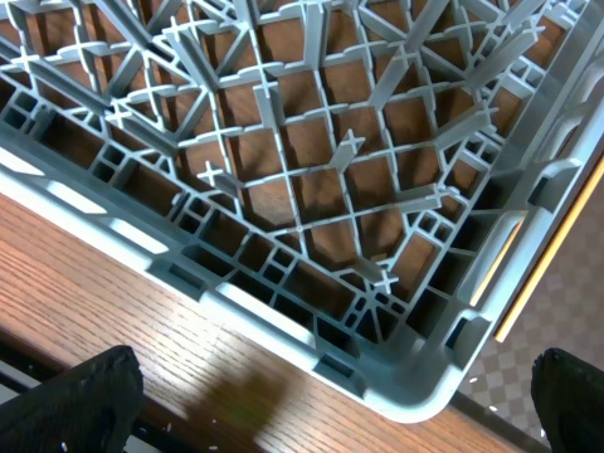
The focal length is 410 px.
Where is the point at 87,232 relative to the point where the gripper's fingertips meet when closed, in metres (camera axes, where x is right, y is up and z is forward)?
(-0.106, 0.031, 0.102)

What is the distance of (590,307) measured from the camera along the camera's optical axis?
298 millimetres

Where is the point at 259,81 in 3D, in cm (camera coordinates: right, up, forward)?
(-3.0, 10.4, 29.6)

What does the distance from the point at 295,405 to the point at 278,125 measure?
203 mm

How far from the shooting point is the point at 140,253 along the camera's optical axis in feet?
0.66

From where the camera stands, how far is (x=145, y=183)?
29.3 centimetres

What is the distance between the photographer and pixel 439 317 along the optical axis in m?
0.24

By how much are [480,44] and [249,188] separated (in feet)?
0.65

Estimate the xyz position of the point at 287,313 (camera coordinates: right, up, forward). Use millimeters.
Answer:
(-9, -59, 277)

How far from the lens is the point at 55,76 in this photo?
0.28 m

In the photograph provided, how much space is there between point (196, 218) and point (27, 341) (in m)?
0.15

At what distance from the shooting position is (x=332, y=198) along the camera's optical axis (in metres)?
0.30

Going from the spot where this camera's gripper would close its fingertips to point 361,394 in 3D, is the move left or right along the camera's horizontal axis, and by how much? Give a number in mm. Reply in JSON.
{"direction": "right", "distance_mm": 24}

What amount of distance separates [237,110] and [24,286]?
0.639ft

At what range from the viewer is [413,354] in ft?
0.80

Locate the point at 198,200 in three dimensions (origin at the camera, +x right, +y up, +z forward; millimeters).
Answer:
(-71, 18, 290)

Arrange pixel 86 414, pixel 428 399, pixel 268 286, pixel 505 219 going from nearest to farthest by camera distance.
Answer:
1. pixel 86 414
2. pixel 428 399
3. pixel 505 219
4. pixel 268 286

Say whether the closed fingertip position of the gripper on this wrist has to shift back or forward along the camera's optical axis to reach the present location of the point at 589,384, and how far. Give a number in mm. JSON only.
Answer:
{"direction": "back", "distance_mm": 23}

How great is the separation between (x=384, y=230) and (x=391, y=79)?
106 mm

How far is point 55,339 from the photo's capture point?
0.30 meters

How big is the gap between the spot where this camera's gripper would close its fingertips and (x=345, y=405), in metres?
0.23

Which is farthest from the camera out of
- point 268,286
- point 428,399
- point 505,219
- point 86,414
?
point 268,286

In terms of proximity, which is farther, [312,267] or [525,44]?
[312,267]

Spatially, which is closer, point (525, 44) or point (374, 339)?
point (525, 44)

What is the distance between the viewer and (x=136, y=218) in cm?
25.2

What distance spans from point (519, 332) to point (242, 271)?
21.2 cm

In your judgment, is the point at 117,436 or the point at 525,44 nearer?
the point at 117,436
